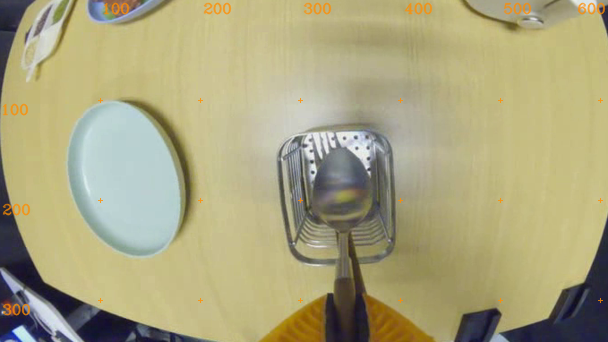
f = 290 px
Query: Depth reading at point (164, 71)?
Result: Point (164, 71) sits about 29.2 cm away.
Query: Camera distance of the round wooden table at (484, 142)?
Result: Roughly 26.6 cm from the viewpoint.
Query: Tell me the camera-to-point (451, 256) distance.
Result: The camera is 29.9 cm from point (451, 256).
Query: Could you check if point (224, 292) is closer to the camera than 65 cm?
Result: yes
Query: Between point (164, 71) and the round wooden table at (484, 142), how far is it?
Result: 37.6 cm
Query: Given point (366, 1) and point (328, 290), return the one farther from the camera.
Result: Point (328, 290) is more distant.
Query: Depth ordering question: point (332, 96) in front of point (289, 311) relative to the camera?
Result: yes
